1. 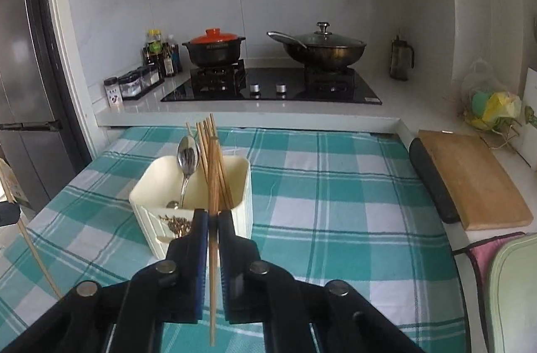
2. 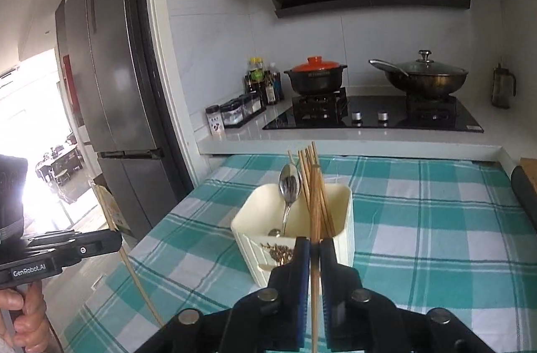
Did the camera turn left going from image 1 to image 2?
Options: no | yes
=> yes
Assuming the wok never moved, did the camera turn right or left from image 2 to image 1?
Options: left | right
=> right
